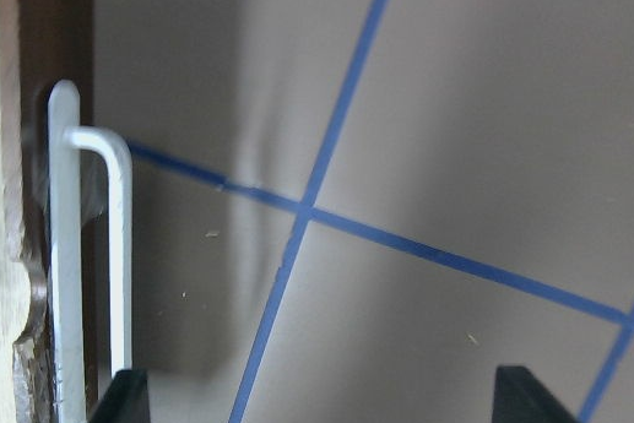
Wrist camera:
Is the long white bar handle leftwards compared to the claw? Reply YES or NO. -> YES
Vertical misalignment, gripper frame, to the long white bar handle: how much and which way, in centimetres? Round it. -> up by 6 cm
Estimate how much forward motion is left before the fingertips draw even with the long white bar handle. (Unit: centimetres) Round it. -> approximately 13 cm
